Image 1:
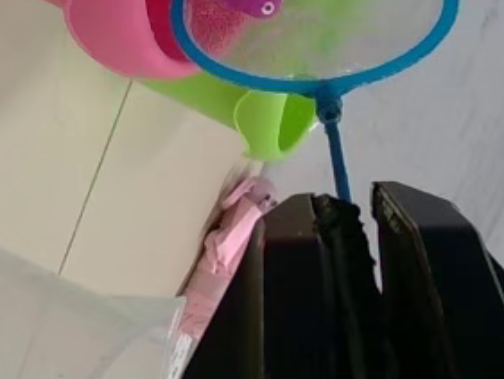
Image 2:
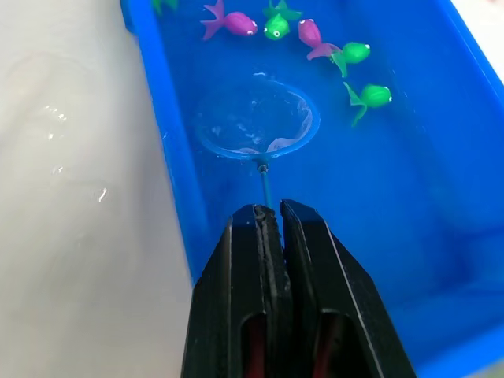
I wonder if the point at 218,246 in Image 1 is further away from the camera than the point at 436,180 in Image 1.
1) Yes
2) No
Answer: 2
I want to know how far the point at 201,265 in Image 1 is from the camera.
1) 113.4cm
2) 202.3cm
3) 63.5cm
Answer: 3
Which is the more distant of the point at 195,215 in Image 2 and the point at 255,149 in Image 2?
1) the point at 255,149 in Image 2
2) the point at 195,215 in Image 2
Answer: 1
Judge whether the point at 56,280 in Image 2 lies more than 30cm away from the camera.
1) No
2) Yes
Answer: 1
